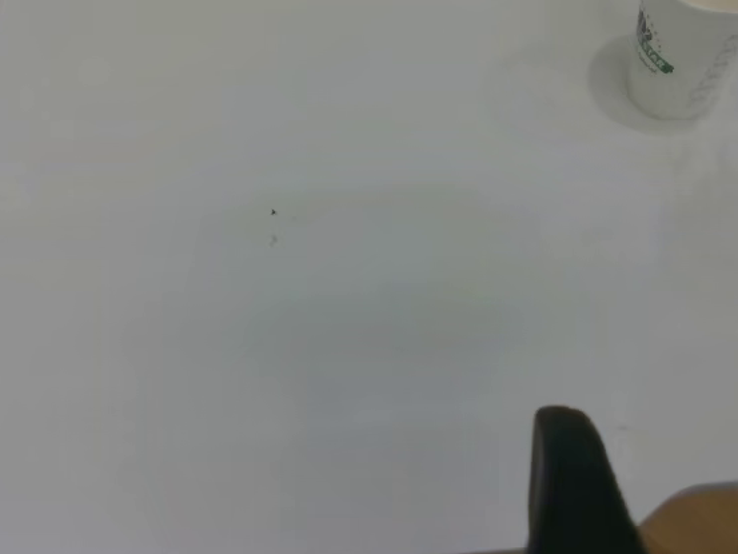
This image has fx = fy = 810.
### How much more distant than the surface at (719, 38) is the surface at (706, 103) (mm)? Digits only.
76

### How much more distant than the surface at (726, 310) is the surface at (689, 537) (mm)? Digits only.
693

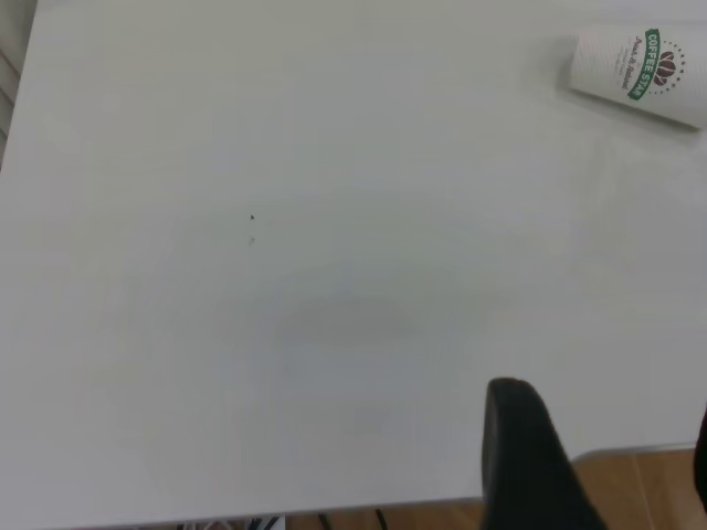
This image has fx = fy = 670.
### How much more distant than the surface at (172, 475) is the surface at (538, 165) (mm)? Digits only.
108

